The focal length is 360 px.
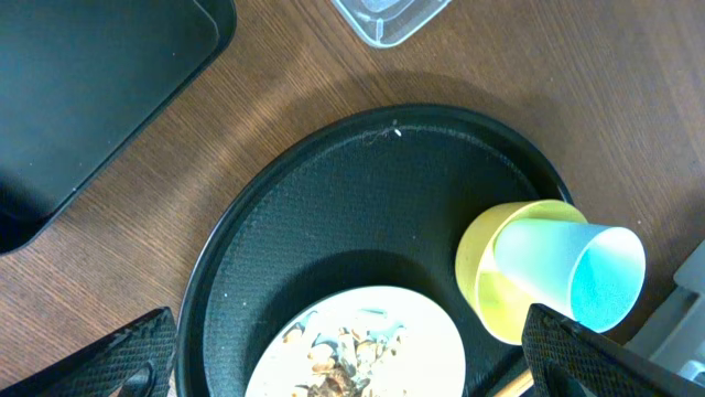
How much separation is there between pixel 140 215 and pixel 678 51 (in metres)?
0.520

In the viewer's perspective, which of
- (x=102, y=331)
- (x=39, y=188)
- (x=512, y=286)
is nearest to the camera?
(x=39, y=188)

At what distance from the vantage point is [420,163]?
287mm

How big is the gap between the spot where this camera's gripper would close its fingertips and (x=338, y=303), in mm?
186

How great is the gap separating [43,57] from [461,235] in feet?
1.022

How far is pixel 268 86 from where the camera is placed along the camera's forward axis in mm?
243

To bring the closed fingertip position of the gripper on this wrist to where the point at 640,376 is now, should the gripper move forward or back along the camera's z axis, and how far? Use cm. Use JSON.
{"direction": "back", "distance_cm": 3.4}

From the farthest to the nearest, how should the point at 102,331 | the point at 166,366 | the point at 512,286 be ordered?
the point at 512,286
the point at 102,331
the point at 166,366

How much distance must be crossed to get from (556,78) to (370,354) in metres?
0.293

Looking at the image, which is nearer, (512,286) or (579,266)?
(579,266)

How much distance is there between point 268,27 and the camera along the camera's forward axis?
0.778 ft

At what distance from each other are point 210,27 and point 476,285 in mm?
260

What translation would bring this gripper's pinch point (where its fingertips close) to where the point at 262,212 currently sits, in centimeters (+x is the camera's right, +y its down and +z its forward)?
(-6.4, -2.4, 15.9)

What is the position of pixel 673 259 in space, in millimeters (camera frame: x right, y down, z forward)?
(380, 72, 420)

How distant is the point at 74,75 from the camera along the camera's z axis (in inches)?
8.07

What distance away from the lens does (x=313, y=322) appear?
0.892 feet

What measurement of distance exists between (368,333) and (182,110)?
8.42 inches

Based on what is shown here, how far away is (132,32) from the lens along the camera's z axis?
0.210 meters

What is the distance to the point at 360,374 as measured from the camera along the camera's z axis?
288 mm

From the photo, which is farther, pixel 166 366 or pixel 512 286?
pixel 512 286

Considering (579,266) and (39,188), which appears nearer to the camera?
(39,188)

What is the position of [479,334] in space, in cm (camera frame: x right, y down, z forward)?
(11.9, 12.8, 33.7)

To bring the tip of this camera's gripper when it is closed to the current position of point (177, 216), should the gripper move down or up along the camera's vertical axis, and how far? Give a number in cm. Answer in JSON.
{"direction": "up", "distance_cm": 2.2}

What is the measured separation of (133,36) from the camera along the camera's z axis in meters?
0.211

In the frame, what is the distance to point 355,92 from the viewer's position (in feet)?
0.865

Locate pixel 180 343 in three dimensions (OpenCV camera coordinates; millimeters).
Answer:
(-118, 99, 242)

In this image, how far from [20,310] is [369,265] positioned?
0.230 m
